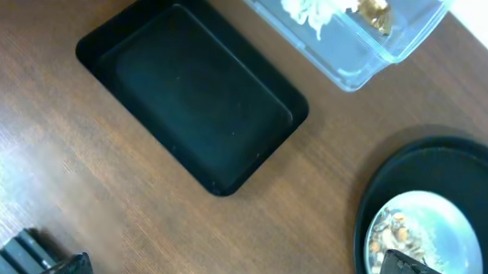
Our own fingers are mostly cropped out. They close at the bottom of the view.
Prompt: Is the black tray @ (x=175, y=62) on the left or right of the gripper as seen in the photo?
[A] left
[B] right
Response: A

Prompt: What's the forward offset of the black tray @ (x=175, y=62) from the fingertips along the tool axis?
[A] 705 mm
[B] 377 mm
[C] 201 mm
Response: B

Prompt: To aim straight at the black tray @ (x=175, y=62), how far up or down in the end effector's frame should the gripper travel?
Response: 12 mm up

